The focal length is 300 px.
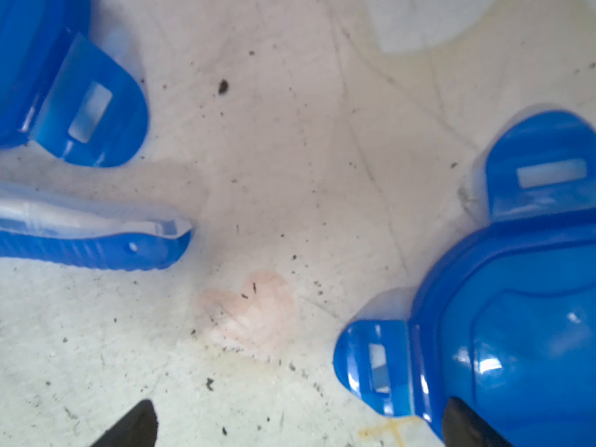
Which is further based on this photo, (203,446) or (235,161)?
(203,446)

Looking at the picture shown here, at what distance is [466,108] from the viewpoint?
0.09m

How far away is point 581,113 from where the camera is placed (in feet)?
0.28

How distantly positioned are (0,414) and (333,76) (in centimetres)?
19.3

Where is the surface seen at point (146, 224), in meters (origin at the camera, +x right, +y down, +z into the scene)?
(-0.047, 0.001, 0.093)

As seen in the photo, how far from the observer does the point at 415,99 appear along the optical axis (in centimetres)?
9.1

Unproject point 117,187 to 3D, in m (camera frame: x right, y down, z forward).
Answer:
(-0.063, -0.011, 0.105)

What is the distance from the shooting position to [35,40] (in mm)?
88

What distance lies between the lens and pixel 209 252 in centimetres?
10.6

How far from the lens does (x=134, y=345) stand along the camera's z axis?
4.60 inches

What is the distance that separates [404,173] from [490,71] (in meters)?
0.03

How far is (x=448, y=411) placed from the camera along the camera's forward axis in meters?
0.09

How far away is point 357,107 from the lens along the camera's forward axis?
0.305 ft

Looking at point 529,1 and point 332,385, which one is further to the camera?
point 332,385

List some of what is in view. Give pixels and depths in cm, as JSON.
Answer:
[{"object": "loose toothbrush", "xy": [34, 233], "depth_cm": 9.6}]

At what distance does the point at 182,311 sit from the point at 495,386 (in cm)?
11.0

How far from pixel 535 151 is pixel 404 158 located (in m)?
0.04
